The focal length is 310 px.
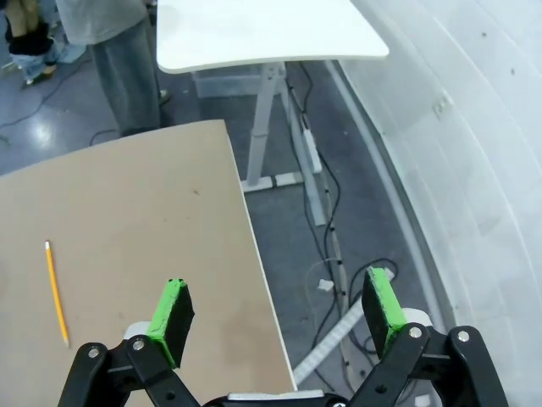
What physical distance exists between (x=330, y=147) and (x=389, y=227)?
0.533m

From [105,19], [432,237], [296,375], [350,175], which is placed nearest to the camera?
[105,19]

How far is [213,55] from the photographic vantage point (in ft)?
2.057

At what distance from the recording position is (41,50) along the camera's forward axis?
4.823 ft

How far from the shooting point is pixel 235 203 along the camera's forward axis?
1.593 feet

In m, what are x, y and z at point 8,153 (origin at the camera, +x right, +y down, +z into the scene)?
(-1.646, -0.355, 1.386)

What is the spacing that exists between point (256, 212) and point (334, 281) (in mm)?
483

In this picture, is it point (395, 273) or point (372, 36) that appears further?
point (395, 273)

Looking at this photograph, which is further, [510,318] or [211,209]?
[510,318]

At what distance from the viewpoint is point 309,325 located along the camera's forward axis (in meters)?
1.259

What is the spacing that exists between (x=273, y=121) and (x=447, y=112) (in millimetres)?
934

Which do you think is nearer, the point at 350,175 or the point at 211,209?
the point at 211,209

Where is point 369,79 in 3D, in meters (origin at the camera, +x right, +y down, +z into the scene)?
(0.545, -0.724, 1.543)

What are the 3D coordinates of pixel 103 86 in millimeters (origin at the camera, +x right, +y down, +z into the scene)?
(-684, -500, 1052)

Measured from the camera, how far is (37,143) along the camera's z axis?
1434mm

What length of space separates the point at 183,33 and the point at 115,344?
689 millimetres

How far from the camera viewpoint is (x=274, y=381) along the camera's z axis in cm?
39.2

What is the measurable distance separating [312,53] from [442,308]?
1294 millimetres

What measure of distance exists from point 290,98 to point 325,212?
73.4 cm

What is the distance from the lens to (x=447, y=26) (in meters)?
0.851

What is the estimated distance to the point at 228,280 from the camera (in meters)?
0.438

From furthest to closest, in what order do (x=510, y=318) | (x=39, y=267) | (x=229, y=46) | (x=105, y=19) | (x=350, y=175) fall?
(x=350, y=175), (x=510, y=318), (x=105, y=19), (x=229, y=46), (x=39, y=267)

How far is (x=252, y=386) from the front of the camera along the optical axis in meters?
0.385
